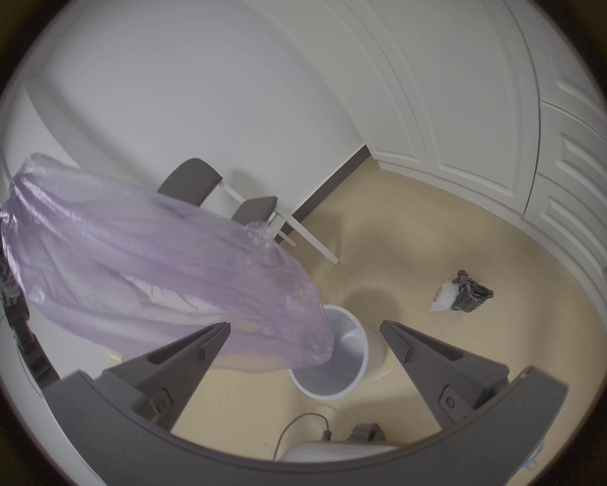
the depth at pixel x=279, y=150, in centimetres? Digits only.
88.1
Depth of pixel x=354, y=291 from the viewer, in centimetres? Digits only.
63.2
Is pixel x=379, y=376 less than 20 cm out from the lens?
no
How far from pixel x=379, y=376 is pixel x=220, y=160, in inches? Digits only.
47.6
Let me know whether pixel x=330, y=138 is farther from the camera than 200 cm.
no
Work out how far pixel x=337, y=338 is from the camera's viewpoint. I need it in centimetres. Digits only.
52.7
